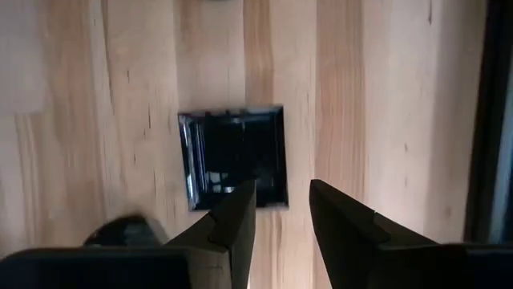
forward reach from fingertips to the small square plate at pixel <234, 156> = 6.2 centimetres
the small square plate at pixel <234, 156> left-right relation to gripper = left
